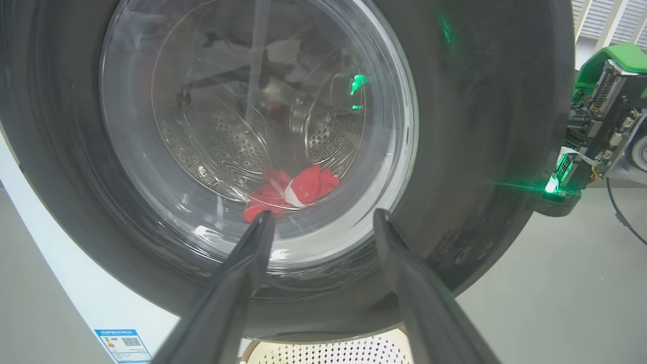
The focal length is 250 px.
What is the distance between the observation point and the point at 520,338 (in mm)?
566

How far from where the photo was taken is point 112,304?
36.9cm

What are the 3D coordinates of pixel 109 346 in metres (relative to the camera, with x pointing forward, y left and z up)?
(0.413, 0.383, -0.269)

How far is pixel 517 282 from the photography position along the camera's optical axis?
2.406 ft

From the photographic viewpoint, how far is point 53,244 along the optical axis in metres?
0.308

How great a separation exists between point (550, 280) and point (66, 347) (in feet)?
4.194

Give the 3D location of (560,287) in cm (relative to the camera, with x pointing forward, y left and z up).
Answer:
(71.8, -72.0, -28.1)

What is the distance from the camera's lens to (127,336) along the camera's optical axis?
0.407 meters

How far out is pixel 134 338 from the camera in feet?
1.351

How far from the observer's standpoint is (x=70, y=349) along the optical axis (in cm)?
47.2

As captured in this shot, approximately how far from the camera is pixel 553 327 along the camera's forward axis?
591 mm

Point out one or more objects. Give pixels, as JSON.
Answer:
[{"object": "clothes", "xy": [293, 189]}]
